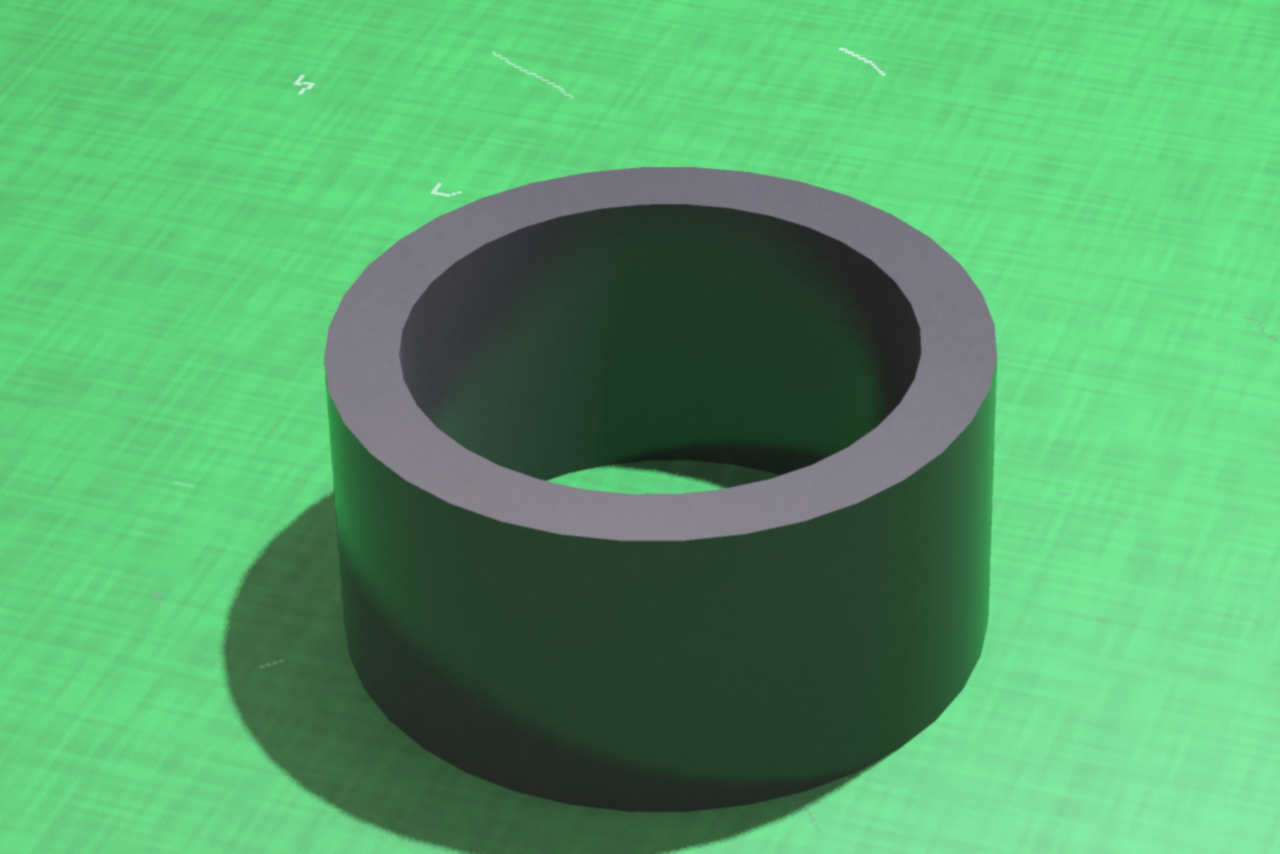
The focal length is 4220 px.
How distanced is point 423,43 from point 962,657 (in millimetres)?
215

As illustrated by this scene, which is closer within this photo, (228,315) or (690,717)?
(690,717)

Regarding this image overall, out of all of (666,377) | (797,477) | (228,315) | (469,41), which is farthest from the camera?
(469,41)

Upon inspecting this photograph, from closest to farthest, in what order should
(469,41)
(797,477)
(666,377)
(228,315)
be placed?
(797,477), (666,377), (228,315), (469,41)

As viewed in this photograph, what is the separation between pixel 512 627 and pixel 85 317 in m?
0.151

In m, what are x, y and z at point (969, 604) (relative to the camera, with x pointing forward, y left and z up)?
(0.616, -0.048, -0.026)

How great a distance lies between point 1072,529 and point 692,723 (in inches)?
3.56

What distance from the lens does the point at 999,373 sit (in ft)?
2.266

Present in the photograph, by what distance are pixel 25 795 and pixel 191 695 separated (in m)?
0.031

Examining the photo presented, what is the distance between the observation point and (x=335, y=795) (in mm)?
606

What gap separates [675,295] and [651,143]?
103mm

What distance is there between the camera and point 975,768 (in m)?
0.608

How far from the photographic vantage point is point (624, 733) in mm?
593

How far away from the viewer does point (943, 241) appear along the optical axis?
72.4 cm

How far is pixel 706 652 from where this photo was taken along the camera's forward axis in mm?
585

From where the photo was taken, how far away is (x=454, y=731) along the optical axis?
607mm

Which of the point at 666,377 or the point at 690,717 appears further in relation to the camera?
the point at 666,377

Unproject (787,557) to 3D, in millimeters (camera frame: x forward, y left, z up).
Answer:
(579, -20, -18)

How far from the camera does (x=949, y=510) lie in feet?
1.962

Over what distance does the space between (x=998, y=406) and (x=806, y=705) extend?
0.339 ft

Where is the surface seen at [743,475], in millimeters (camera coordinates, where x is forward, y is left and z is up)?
(669, -16, -8)

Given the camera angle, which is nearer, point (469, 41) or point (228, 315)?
point (228, 315)

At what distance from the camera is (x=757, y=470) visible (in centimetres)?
67.0
